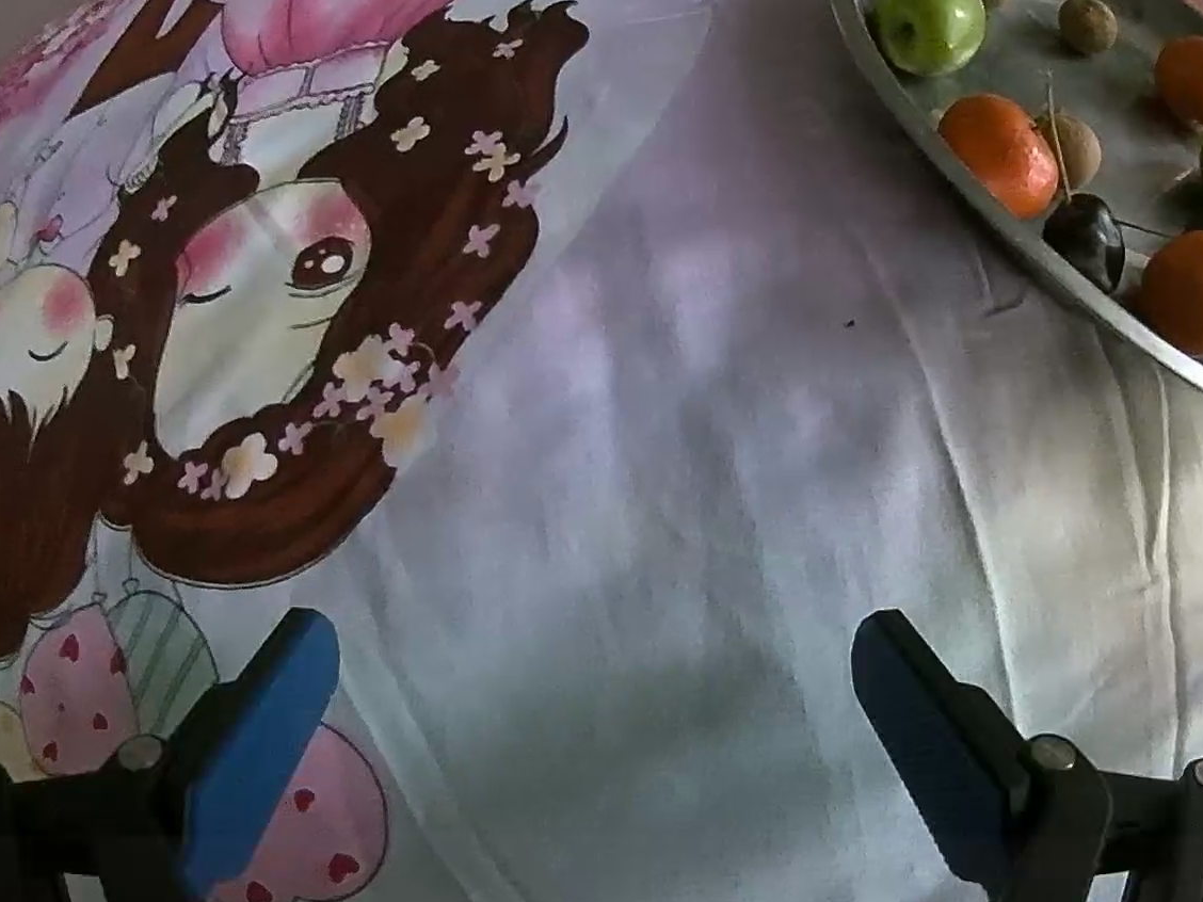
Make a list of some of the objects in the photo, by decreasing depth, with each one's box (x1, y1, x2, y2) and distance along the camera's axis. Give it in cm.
1. dark purple plum: [1042, 192, 1126, 294], 13.6 cm
2. orange tangerine: [939, 93, 1058, 220], 13.4 cm

